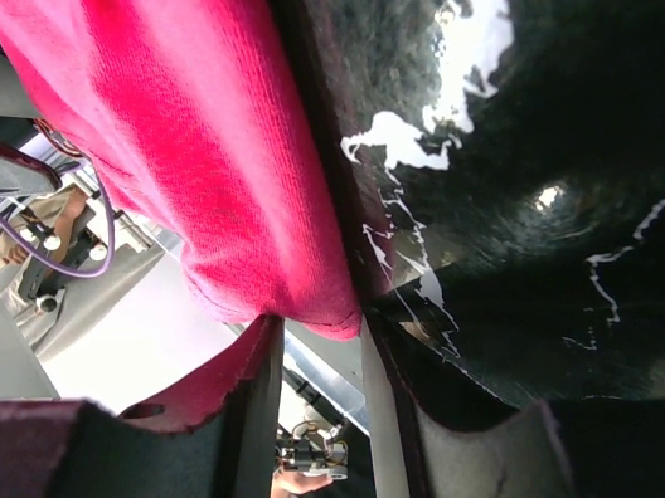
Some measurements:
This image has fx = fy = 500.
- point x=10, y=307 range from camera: 132.8cm
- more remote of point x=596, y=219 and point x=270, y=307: point x=270, y=307
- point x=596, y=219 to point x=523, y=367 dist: 5.2cm
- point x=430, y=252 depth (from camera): 8.5cm
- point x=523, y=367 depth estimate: 9.4cm
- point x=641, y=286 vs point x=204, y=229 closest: point x=641, y=286
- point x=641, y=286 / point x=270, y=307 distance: 9.9cm
